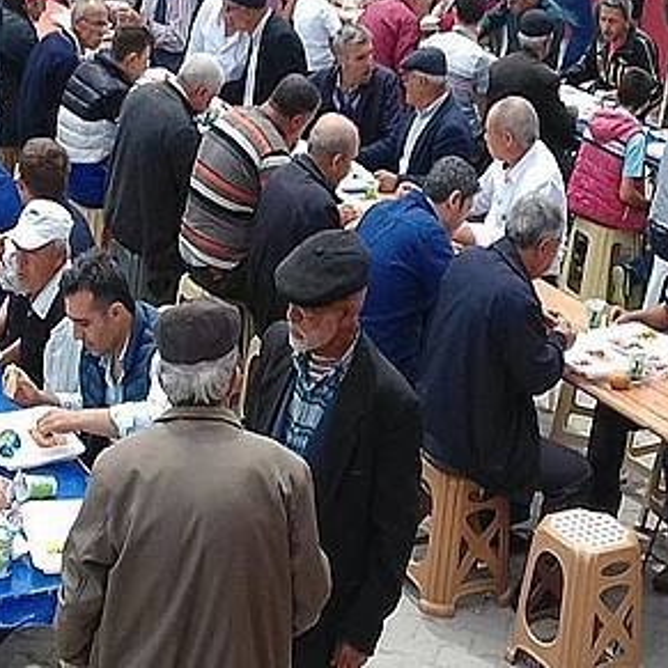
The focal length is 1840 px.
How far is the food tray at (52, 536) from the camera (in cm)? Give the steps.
Edge pixels: (50, 499), (50, 575)
True span ~ 24.9 cm
Apparent span = 575 - 499 = 76 px
Distance from the camera = focal length * true span / apparent span = 1840 * 24.9 / 76 = 602.8 cm
